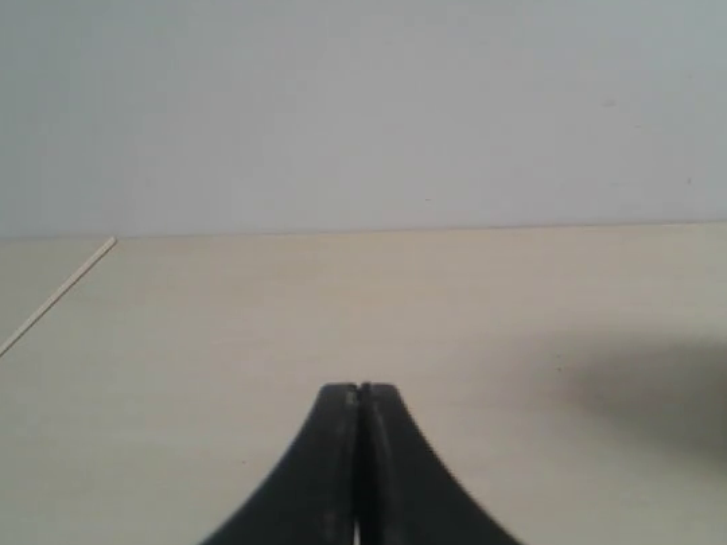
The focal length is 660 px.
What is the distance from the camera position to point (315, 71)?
61.0cm

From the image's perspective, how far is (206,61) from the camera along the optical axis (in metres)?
0.612

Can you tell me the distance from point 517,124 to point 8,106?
1.625 ft

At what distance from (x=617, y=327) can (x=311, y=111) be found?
0.336 meters

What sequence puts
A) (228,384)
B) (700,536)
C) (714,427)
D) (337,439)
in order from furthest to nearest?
1. (228,384)
2. (714,427)
3. (700,536)
4. (337,439)

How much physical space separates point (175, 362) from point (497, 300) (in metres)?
0.256

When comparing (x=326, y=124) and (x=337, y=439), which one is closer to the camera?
(x=337, y=439)

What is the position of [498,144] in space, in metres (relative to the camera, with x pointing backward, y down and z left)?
(-0.634, -0.123, -0.130)

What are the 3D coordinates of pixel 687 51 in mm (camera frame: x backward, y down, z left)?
(-579, -192, -281)

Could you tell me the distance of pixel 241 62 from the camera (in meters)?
0.610

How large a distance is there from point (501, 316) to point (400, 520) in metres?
0.454

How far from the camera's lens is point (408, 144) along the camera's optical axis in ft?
2.103

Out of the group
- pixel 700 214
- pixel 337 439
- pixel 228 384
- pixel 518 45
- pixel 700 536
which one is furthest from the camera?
pixel 700 214

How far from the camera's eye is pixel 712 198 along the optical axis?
650 mm

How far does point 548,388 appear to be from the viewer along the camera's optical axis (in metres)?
0.435

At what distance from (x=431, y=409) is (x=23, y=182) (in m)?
0.515

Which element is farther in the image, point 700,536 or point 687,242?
point 687,242

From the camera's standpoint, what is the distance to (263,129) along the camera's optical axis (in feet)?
2.112

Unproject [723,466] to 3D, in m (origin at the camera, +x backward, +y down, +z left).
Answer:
(-0.365, 0.104, -0.194)

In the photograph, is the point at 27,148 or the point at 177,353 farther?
the point at 27,148

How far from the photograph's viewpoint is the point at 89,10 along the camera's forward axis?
0.595 m

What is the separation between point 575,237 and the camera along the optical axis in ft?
2.068

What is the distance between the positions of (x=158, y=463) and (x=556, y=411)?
24.4cm
